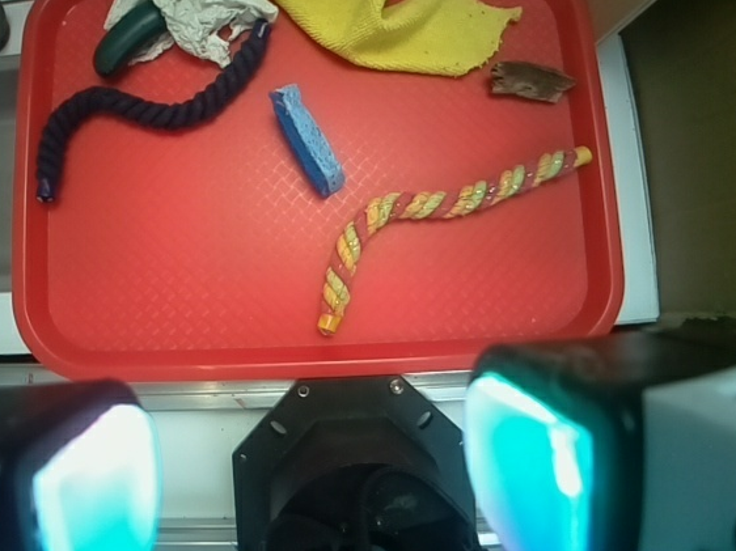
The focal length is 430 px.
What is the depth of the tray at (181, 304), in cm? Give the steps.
Real size ≈ 41.3 cm
Edge pixels: (15, 178), (608, 147)
Apparent size = √((608 - 15)² + (178 - 147)²) = 594 px
Distance from the camera = focal length × real size / apparent size = 430 × 41.3 / 594 = 29.9 cm
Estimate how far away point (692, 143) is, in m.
0.27
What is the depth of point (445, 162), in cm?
30.5
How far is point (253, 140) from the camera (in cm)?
30.3
